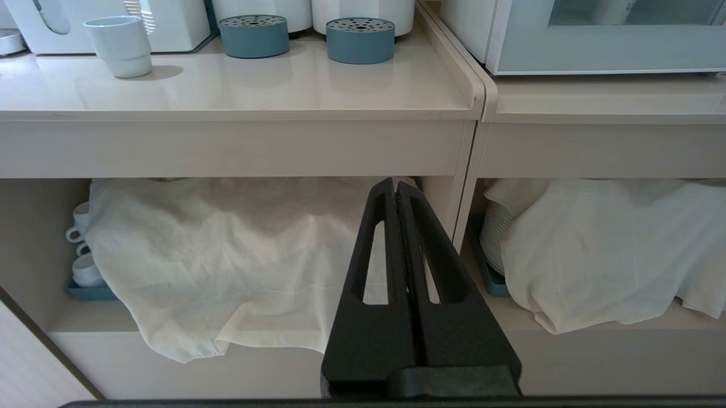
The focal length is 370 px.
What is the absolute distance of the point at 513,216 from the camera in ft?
2.530

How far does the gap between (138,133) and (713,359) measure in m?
1.283

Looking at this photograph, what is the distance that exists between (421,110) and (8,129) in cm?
54.1

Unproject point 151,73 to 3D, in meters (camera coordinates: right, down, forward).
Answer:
(-0.340, -0.212, 0.578)

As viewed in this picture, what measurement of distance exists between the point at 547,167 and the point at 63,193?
0.991 metres

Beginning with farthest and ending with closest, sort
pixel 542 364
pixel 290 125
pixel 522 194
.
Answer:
1. pixel 542 364
2. pixel 522 194
3. pixel 290 125

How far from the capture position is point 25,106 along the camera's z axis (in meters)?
0.473

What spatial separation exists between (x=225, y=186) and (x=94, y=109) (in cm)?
34.7

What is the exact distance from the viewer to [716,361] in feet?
2.839

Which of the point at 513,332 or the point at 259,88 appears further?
the point at 513,332

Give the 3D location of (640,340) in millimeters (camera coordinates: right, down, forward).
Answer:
(625, 304, 815)

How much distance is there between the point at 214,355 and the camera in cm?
78.0

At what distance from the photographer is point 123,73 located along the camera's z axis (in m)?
0.553

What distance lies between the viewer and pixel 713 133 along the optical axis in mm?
489

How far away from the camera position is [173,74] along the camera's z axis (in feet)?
1.885

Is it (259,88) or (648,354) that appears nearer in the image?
(259,88)

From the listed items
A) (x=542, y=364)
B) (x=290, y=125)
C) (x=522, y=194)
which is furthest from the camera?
(x=542, y=364)

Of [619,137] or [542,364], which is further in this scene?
[542,364]

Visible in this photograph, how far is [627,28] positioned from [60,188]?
3.665 ft

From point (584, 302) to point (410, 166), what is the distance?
54.7cm

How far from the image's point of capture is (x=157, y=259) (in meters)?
0.765

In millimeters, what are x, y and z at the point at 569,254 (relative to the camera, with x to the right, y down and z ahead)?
(426, 100, 754)

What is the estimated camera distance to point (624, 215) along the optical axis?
710 millimetres
